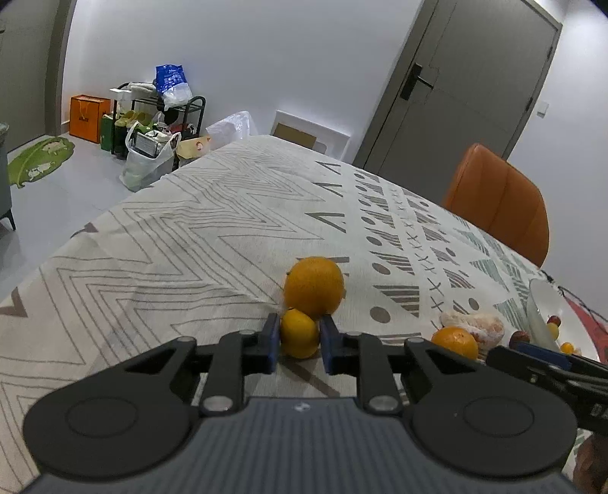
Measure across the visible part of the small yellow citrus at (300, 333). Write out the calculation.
True size: about 2.6 cm
Endpoints: (300, 311), (300, 359)
Size in the image = 359 - 311 = 48 px
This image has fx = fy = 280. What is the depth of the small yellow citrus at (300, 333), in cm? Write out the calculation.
Depth = focal length * true size / size in the image = 280 * 2.6 / 48 = 15.2 cm
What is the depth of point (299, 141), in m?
1.57
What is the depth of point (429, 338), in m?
0.21
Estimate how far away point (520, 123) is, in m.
1.22
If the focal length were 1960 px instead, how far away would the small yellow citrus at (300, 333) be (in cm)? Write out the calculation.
Depth = focal length * true size / size in the image = 1960 * 2.6 / 48 = 106.2 cm
